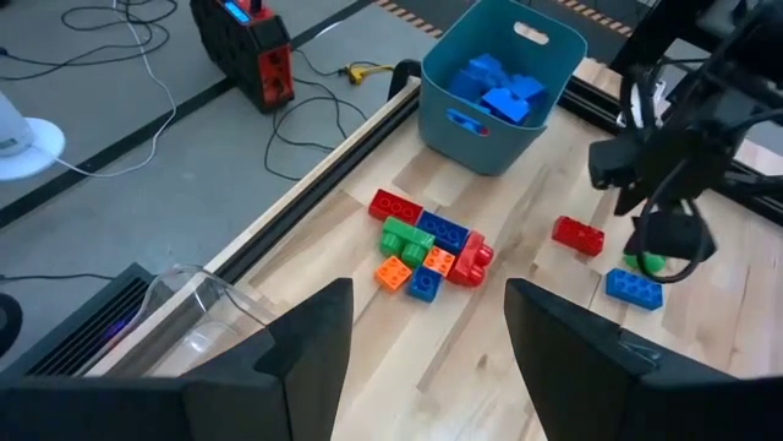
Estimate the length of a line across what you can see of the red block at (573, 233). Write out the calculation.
Physical size ≈ 6.6 cm
Opposite edges: (555, 226), (602, 246)
Size in pixels = √((602 − 555)² + (246 − 226)²) = 51 px
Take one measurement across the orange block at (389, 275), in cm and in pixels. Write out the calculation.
Physical size ≈ 3.4 cm
Opposite edges: (381, 284), (401, 264)
Size in pixels = √((401 − 381)² + (284 − 264)²) = 28 px
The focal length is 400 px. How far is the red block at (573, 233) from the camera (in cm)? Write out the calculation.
Distance from the camera = focal length × physical size ÷ size in pixels = 400 × 6.6 ÷ 51 = 51.8 cm
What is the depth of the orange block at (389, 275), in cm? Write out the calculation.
Distance from the camera = focal length × physical size ÷ size in pixels = 400 × 3.4 ÷ 28 = 48.6 cm
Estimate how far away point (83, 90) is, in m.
1.632
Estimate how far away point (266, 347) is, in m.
0.067
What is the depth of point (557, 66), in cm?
64.4
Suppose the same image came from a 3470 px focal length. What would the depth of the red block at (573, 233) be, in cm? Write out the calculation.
Distance from the camera = focal length × physical size ÷ size in pixels = 3470 × 6.6 ÷ 51 = 449.1 cm
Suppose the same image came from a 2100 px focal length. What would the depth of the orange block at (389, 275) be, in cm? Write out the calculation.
Distance from the camera = focal length × physical size ÷ size in pixels = 2100 × 3.4 ÷ 28 = 255.0 cm
